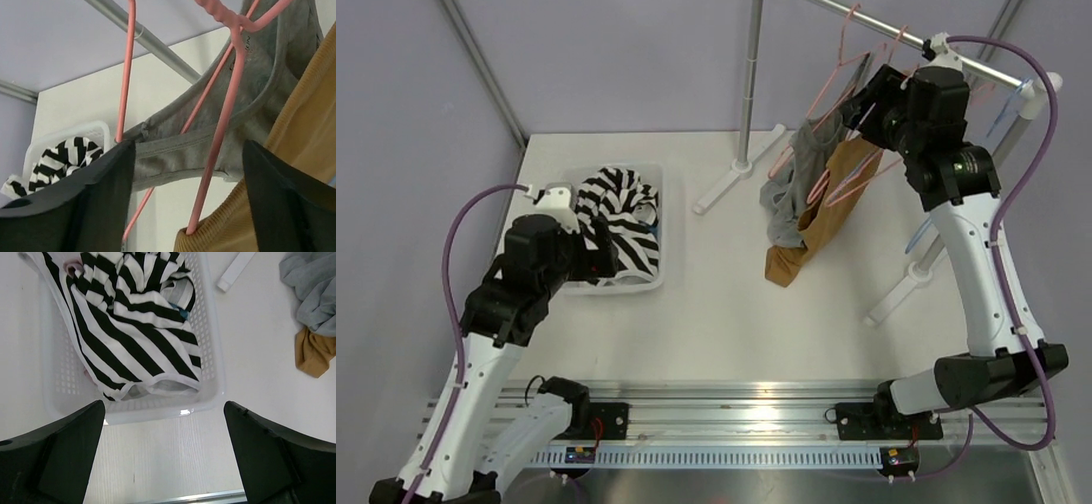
So how far away from us is the point at (151, 150) in this picture? A rough figure will do.
230 mm.

What's the z-distance of the point at (284, 110) from the camera? A rough figure will do.
171 mm.

Where along the depth axis is the point at (43, 155), counting from the camera? A rough figure will do.
659 mm.

Is the point at (70, 146) farther from the camera than the point at (29, 205)? Return a boolean.
True

Checking: how far is the point at (88, 194) from my camera right now? A rough figure will do.
87 mm.

How long would a straight line from the point at (284, 110) to the point at (29, 205) be? A rough figure will do.
141 mm.

